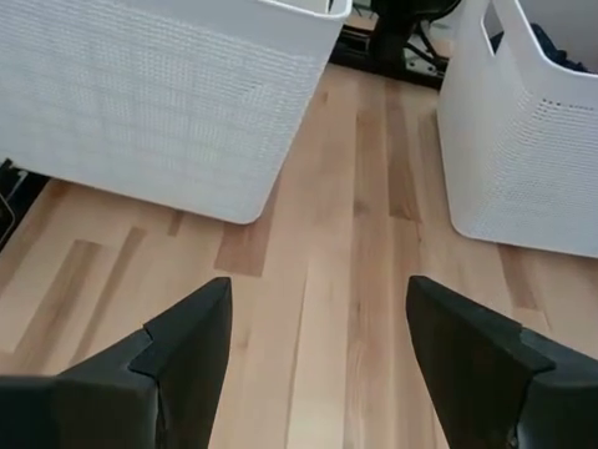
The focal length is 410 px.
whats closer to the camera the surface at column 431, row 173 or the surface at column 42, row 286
the surface at column 42, row 286
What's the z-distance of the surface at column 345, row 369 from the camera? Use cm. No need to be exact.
35 cm, roughly.
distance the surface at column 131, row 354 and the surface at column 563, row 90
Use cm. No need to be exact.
Close to 35 cm.
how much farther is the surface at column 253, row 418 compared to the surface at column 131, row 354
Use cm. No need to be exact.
Around 25 cm deeper.
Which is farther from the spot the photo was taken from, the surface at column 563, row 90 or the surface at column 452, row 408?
Looks like the surface at column 563, row 90.
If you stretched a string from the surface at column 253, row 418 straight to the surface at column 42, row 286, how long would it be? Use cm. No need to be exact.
Roughly 21 cm.
